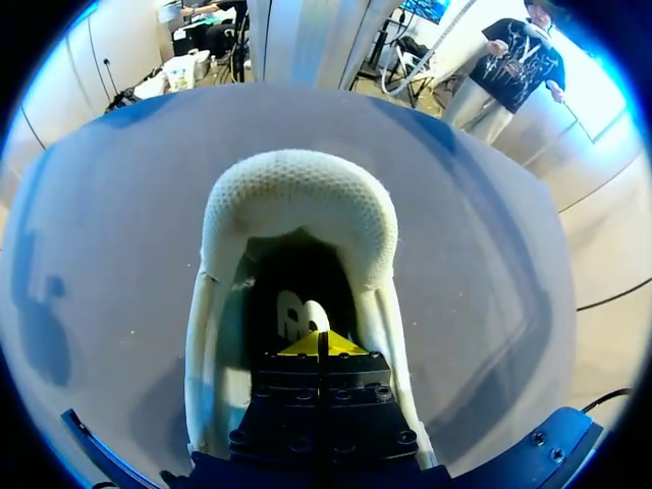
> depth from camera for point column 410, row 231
18.3 centimetres
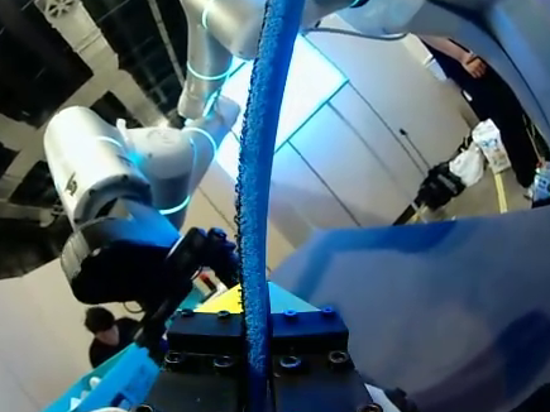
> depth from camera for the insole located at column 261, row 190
6.7 centimetres
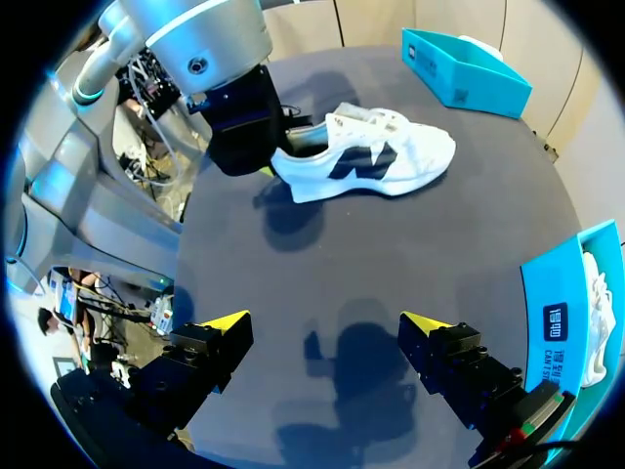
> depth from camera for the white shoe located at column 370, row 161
26.2 centimetres
